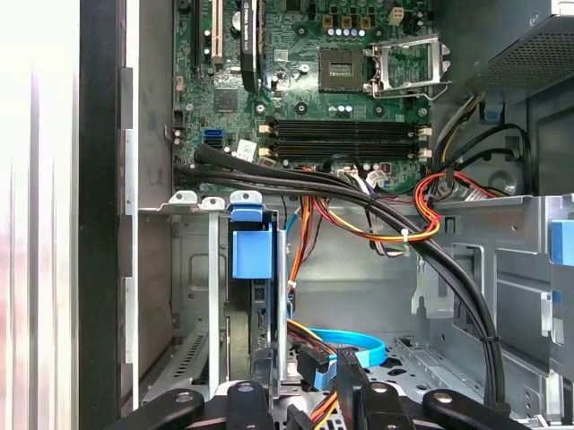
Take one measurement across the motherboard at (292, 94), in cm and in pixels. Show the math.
Physical size ~ 22.2 cm
Edges: (174, 93), (412, 96)
Size in the image = sqrt((412 - 174)**2 + (96 - 93)**2) = 238 px
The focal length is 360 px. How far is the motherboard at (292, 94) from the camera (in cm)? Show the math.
Depth = focal length * physical size / size in the image = 360 * 22.2 / 238 = 33.6 cm
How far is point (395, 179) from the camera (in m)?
0.341
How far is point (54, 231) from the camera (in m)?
0.340
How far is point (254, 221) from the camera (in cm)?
19.6
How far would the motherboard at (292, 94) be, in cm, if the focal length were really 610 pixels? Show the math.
Depth = focal length * physical size / size in the image = 610 * 22.2 / 238 = 56.9 cm
